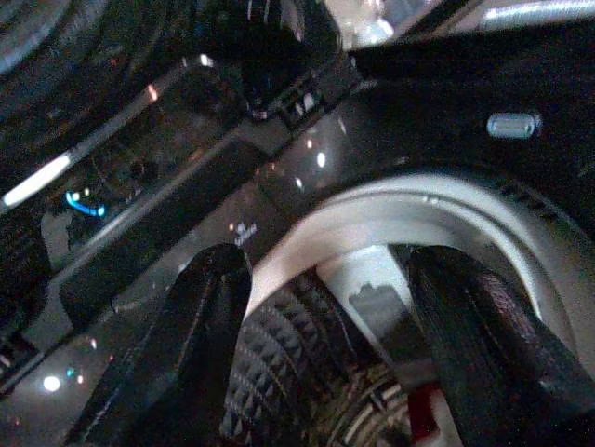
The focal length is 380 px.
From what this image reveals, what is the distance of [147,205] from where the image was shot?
35.3 cm

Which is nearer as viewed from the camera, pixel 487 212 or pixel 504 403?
pixel 504 403

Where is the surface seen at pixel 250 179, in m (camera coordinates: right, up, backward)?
(-0.052, 0.047, -0.394)

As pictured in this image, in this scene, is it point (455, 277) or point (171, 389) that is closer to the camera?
point (171, 389)

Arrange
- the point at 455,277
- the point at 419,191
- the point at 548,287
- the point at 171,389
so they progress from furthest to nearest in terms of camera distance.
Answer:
the point at 419,191 > the point at 548,287 > the point at 455,277 > the point at 171,389

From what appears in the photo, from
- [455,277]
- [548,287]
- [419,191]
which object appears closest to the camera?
[455,277]

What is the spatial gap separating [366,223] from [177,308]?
33.0cm

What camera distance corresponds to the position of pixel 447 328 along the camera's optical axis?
0.254 feet

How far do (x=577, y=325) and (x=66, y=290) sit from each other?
0.410 metres

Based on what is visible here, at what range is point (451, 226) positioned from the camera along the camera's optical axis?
324 mm

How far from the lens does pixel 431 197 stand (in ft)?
1.080

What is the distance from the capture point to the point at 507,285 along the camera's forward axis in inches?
2.82

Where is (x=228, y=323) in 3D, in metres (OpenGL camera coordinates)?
(-0.016, -0.022, -0.084)

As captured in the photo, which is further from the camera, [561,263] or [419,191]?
[419,191]

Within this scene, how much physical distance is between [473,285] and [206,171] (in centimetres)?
33.1

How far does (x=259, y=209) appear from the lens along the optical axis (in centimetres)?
39.3

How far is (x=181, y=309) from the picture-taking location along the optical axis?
70 millimetres

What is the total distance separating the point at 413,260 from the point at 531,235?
0.204 metres

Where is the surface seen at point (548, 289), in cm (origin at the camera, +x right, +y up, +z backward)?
(16.2, -4.2, -24.7)

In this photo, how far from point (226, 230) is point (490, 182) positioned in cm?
24.4

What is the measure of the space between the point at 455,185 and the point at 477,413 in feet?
0.913

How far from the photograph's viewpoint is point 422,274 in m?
0.093

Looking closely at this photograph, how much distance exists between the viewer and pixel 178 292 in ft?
0.248
